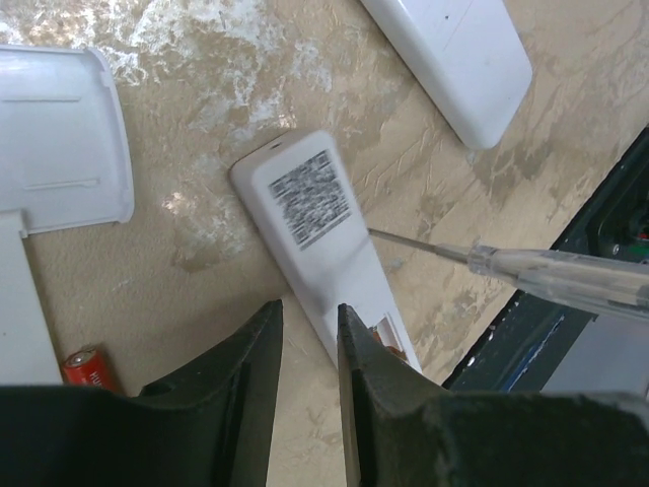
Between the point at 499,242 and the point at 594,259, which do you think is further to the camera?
the point at 499,242

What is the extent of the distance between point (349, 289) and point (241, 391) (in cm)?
9.1

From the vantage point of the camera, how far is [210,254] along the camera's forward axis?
147mm

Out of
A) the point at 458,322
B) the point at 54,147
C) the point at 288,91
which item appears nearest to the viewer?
the point at 54,147

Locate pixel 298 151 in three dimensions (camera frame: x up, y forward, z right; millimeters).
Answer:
(32, 134, -11)

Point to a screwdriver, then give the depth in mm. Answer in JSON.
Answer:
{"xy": [548, 280], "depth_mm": 88}

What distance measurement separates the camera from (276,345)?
0.129 meters

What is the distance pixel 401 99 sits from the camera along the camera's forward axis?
0.596ft

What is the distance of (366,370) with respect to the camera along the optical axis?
8.5 cm

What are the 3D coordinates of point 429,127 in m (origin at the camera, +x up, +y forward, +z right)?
(0.060, 0.197, 0.049)

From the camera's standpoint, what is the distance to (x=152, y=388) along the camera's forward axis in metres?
0.073

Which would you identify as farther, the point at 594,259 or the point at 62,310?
the point at 62,310

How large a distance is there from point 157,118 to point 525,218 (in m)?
0.243

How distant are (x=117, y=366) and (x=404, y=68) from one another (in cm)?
16.8

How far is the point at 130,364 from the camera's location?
139 mm

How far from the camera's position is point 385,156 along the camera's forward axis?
0.606 feet

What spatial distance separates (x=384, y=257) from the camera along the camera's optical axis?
20.1cm

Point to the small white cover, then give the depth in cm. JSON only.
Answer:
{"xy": [61, 152], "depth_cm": 11.1}

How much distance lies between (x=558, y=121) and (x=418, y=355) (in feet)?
0.610
